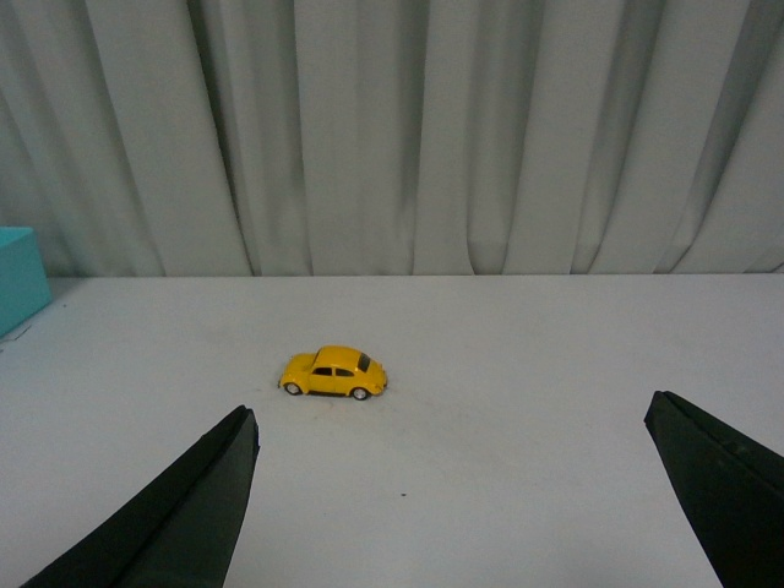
Is the yellow beetle toy at 335,374 still farther away than 20 centimeters along the line the tool tip is pointing?
A: Yes
B: No
A
